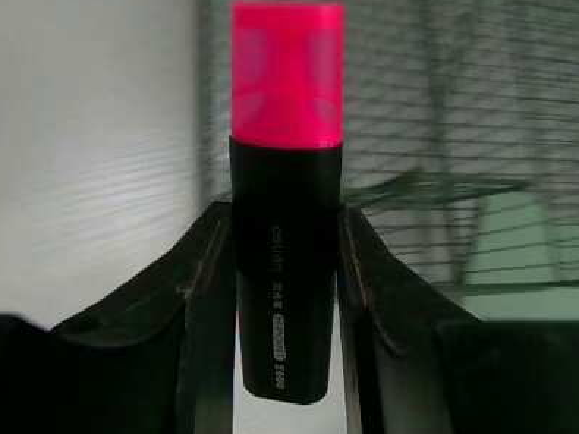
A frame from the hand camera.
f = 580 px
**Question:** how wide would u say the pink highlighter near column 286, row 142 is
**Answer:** 2.4 cm

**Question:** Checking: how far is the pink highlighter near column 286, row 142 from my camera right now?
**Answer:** 12.4 cm

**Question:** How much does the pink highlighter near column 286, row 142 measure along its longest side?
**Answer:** 9.3 cm

